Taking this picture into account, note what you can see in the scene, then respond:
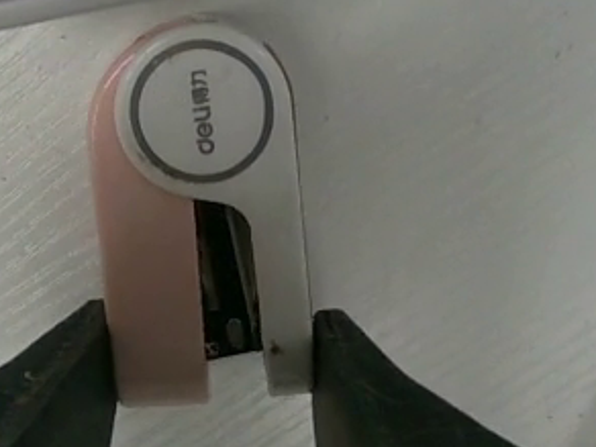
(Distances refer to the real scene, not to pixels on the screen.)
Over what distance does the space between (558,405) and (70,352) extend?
4.15 inches

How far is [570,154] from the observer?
0.154 m

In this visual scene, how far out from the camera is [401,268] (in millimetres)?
155

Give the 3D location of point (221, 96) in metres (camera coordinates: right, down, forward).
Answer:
(-0.011, -0.018, 0.116)

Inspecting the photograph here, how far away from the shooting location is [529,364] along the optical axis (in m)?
0.166

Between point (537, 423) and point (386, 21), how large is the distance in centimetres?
8.9

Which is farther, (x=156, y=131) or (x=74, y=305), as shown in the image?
(x=74, y=305)

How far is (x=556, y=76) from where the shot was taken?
0.488 ft

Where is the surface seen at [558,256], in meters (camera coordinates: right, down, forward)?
(0.051, 0.006, 0.159)

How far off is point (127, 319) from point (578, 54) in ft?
0.306

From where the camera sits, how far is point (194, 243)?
0.124 metres

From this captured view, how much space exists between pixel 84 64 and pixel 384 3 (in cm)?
5.3

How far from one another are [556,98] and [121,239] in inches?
3.28

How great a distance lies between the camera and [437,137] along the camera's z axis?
0.149 m

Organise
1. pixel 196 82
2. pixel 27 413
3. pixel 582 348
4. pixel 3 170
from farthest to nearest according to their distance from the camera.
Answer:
pixel 582 348, pixel 3 170, pixel 196 82, pixel 27 413

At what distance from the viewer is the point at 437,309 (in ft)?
0.521

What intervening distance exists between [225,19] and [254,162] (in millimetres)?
31

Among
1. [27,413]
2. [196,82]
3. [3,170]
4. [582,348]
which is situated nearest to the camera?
[27,413]

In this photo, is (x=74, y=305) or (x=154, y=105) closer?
(x=154, y=105)

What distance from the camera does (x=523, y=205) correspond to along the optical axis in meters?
0.155

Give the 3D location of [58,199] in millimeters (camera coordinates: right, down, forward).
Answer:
(-43, -4, 141)

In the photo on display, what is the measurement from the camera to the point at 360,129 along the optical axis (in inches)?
5.75

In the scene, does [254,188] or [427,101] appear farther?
[427,101]
